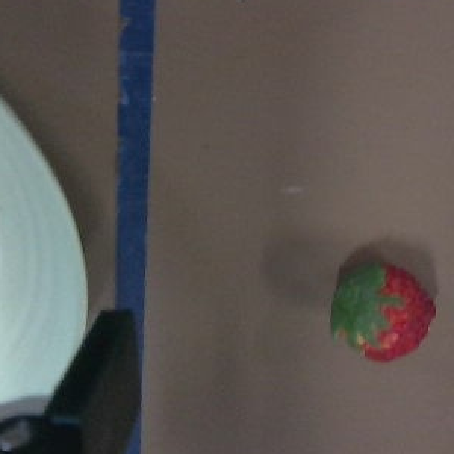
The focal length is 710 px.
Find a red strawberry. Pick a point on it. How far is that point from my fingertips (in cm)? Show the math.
Where the fingertips would meet: at (347, 323), depth: about 15.9 cm
Red strawberry: at (383, 312), depth: about 22.1 cm
Ahead = object depth - fingertip depth = 22.1 - 15.9 = 6.2 cm
Right of the fingertips: about 1.6 cm
Down from the fingertips: about 1.2 cm
Total distance = sqrt(ahead^2 + right^2 + down^2) = sqrt(6.2^2 + 1.6^2 + 1.2^2) = 6.5 cm
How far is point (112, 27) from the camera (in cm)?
19.2
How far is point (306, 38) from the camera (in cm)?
20.0
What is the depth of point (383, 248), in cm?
23.9
